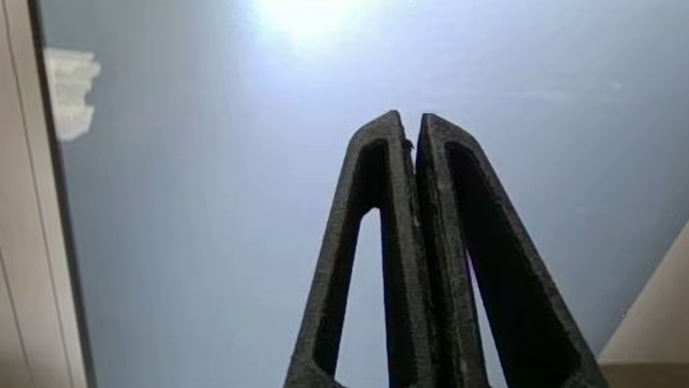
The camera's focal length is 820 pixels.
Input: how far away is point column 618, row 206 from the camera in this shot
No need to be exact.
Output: 81 centimetres
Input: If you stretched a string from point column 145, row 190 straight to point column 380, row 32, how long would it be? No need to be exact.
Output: 26 centimetres
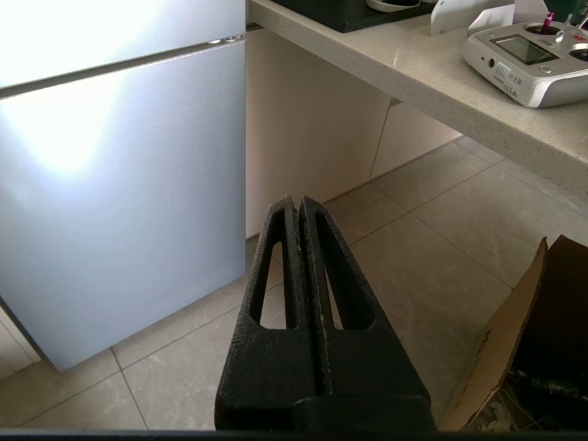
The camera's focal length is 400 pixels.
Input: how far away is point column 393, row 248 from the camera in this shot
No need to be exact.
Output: 148 centimetres
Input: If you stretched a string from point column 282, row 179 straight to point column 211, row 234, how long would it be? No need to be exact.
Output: 31 centimetres
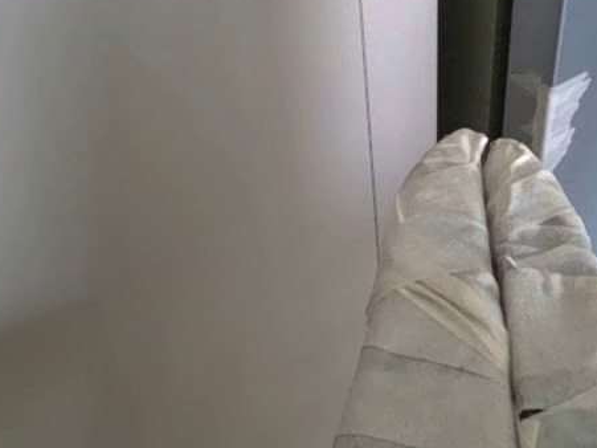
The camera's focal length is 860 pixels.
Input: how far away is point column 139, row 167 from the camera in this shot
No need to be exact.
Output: 55 centimetres
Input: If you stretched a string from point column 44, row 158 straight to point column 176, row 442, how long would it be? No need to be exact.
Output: 34 centimetres
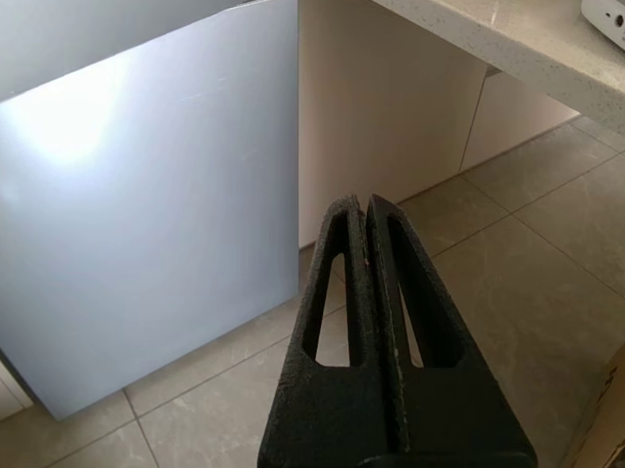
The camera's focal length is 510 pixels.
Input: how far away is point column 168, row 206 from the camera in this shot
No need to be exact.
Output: 90 centimetres
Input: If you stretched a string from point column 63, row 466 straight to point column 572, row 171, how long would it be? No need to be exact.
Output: 168 centimetres
